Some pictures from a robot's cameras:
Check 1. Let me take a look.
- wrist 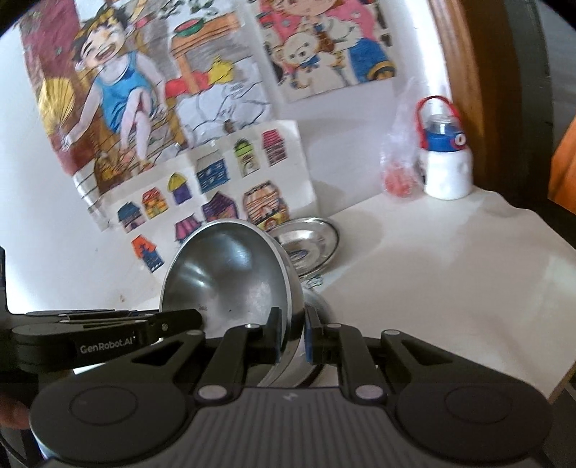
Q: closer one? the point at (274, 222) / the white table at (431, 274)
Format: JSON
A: {"value": "white table at (431, 274)"}
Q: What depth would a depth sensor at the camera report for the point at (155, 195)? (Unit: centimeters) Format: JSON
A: {"value_cm": 41.8}
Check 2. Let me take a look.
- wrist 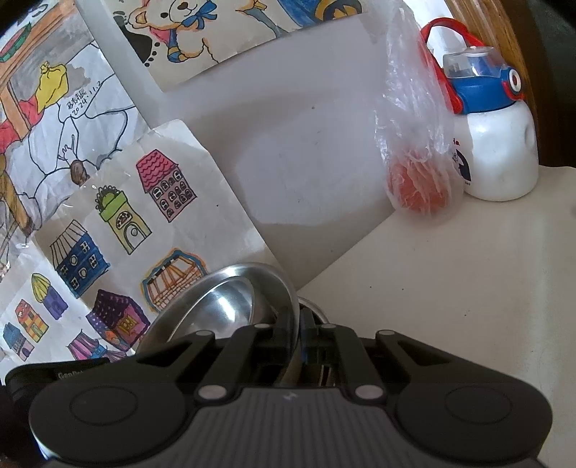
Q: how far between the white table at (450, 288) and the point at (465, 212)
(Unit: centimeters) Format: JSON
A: {"value_cm": 10.3}
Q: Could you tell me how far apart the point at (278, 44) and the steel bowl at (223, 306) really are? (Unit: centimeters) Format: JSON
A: {"value_cm": 25.0}
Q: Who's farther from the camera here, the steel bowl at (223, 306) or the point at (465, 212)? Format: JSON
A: {"value": "point at (465, 212)"}
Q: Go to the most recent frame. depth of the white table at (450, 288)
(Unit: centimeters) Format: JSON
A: {"value_cm": 19.4}
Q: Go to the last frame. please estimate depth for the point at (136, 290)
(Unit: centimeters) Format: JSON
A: {"value_cm": 23.4}
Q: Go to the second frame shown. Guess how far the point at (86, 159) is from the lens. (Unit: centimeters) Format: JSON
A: {"value_cm": 17.6}
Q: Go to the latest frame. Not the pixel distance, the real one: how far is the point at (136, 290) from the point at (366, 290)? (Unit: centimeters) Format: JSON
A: {"value_cm": 22.8}
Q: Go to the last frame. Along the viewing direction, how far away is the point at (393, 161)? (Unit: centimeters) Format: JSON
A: {"value_cm": 24.2}
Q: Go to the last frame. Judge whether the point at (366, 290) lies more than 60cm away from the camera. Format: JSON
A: {"value": false}
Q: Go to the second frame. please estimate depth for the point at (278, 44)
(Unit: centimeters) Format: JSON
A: {"value_cm": 20.5}
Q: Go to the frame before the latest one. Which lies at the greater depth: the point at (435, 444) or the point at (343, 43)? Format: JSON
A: {"value": "point at (343, 43)"}
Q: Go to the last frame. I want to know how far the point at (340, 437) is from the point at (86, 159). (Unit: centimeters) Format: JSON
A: {"value_cm": 26.2}
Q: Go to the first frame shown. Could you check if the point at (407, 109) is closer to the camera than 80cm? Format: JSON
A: {"value": true}
